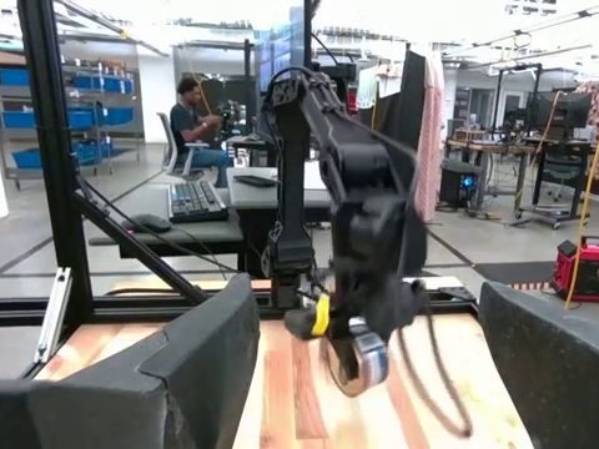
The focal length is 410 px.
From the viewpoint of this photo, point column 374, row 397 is 54.7 cm away.
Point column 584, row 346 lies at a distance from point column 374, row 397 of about 53.3 cm.
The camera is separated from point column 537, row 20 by 478.4 cm.
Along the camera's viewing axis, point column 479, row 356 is 63.3 cm out.
